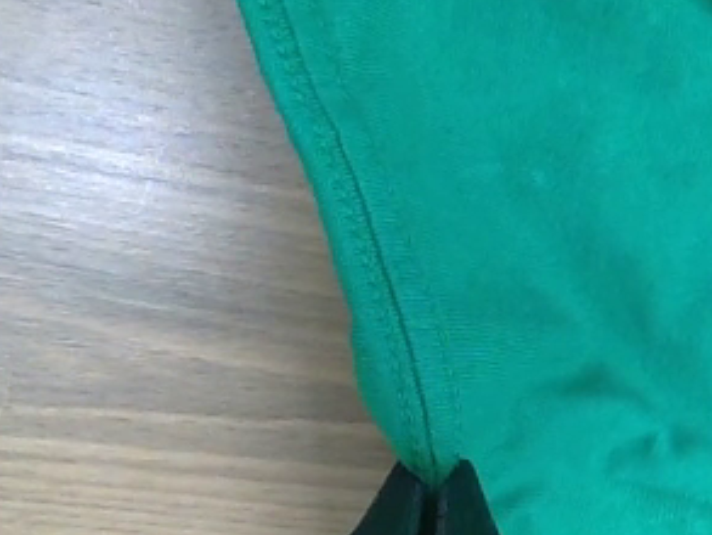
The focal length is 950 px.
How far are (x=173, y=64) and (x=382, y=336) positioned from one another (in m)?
0.06

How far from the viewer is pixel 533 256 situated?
0.560 feet

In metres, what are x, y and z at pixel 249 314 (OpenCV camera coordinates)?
(-0.019, 0.009, 0.176)

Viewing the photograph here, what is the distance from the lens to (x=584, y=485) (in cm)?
18.7

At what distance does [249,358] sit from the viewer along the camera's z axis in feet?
0.59

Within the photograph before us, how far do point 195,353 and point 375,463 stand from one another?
0.136 ft

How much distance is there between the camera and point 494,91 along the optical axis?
16.0cm

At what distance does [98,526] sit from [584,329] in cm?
10.4

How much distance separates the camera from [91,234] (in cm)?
17.0

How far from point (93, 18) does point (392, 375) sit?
0.242 feet

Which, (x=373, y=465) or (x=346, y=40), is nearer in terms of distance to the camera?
(x=346, y=40)

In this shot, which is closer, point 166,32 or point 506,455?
point 166,32

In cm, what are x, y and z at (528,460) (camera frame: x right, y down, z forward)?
(3.4, 3.8, 18.2)

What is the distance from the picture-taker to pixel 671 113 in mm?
161

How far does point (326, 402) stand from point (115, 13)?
7.7 cm

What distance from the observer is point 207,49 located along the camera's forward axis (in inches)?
6.23

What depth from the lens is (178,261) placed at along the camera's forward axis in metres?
0.17

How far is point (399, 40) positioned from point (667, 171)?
5.2 centimetres

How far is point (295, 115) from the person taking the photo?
0.16 m

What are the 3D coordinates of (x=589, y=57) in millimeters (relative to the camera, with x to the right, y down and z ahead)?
(39, -35, 158)

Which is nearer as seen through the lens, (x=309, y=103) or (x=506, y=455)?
(x=309, y=103)
